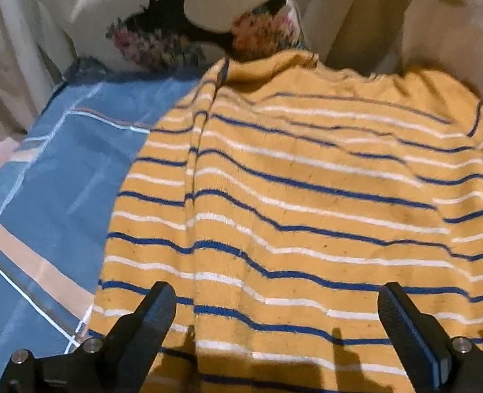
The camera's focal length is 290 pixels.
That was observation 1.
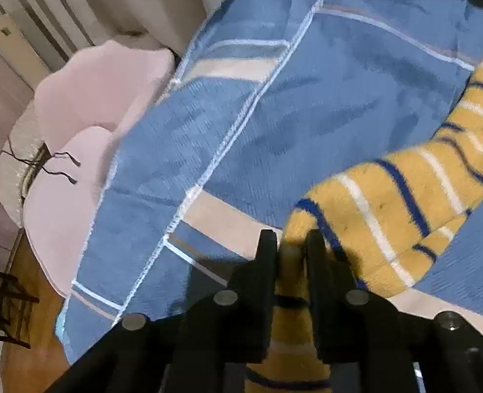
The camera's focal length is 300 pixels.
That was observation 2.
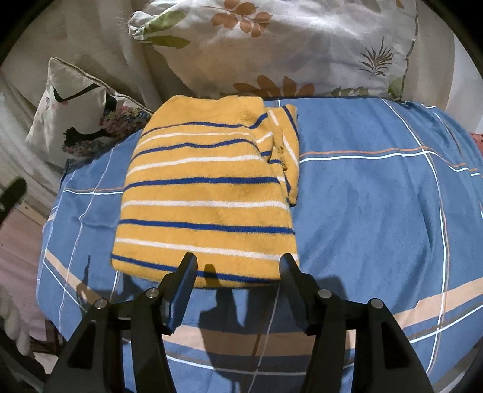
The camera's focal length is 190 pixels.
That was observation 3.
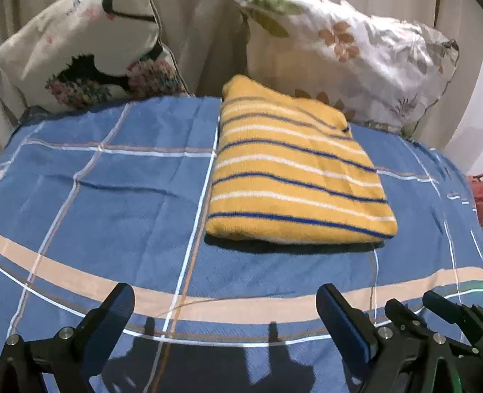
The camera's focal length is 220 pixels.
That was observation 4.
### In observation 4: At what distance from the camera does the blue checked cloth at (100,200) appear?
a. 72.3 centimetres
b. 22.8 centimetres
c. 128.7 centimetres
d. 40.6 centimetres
b.

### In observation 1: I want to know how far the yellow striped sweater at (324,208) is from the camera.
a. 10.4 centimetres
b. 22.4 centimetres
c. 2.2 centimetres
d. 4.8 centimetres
b.

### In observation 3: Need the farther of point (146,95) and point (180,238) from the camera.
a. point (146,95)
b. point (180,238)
a.

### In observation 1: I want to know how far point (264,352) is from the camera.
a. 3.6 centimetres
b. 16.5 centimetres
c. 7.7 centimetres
b.

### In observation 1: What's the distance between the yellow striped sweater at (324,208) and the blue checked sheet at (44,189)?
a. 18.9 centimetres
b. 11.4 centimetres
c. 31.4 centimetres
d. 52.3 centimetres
c.

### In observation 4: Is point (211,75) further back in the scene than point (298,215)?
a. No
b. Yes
b.

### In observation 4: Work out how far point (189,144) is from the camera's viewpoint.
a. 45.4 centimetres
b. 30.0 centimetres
b.

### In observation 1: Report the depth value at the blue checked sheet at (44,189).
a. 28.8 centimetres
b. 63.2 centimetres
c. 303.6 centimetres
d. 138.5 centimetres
a.

